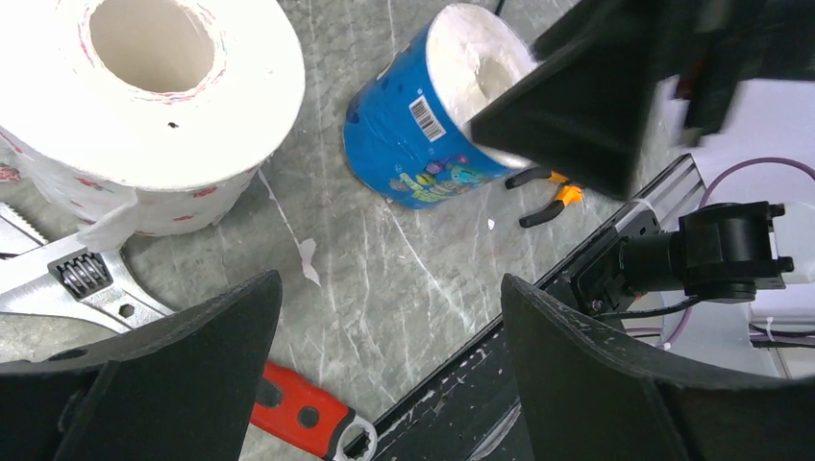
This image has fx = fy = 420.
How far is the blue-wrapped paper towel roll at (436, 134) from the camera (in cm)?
29.0
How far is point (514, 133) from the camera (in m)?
0.184
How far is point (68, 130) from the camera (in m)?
0.129
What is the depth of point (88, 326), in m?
0.213
